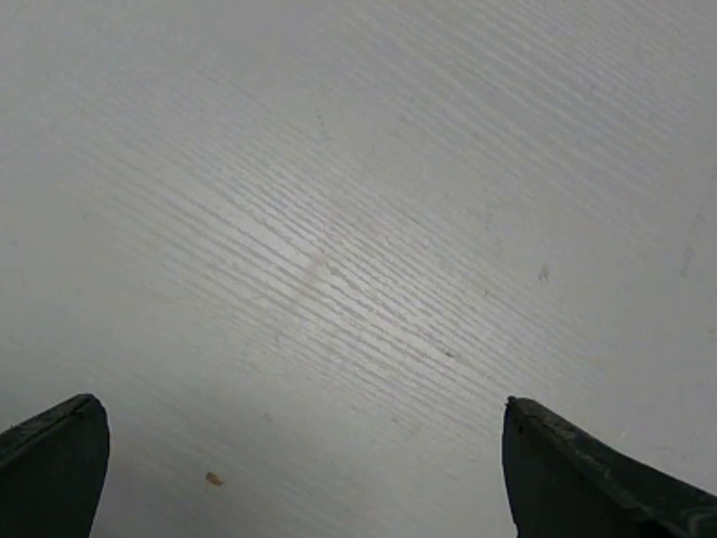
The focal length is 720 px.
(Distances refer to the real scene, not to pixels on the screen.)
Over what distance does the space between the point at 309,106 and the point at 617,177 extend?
0.428 feet

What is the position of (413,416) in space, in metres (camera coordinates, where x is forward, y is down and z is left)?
(0.275, 0.057, -0.021)

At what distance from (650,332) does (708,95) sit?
105 millimetres

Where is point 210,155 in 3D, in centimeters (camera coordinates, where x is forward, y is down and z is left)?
(27.0, -4.2, 5.5)

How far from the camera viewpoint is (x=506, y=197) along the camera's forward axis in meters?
0.293

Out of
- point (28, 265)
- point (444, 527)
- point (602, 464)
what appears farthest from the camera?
point (444, 527)

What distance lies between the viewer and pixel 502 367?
28.5cm

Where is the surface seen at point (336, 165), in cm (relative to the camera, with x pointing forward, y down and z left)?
(28.0, -3.9, 0.9)

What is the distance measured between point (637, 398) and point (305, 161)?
0.166 meters

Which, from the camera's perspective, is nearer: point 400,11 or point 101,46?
point 101,46

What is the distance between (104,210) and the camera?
0.260m

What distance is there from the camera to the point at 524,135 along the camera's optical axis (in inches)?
11.71

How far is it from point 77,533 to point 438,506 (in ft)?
0.572

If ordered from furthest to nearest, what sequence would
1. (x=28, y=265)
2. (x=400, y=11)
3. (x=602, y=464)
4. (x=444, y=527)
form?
(x=400, y=11)
(x=444, y=527)
(x=28, y=265)
(x=602, y=464)

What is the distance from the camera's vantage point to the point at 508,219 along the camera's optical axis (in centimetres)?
29.2

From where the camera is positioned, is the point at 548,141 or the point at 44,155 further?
the point at 548,141

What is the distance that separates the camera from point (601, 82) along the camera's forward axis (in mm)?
307

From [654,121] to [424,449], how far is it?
16.8cm

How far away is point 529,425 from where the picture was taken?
0.129 meters

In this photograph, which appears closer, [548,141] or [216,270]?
[216,270]

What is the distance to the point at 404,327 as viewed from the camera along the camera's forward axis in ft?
0.912

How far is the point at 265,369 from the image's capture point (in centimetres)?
26.5

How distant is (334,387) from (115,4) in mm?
164
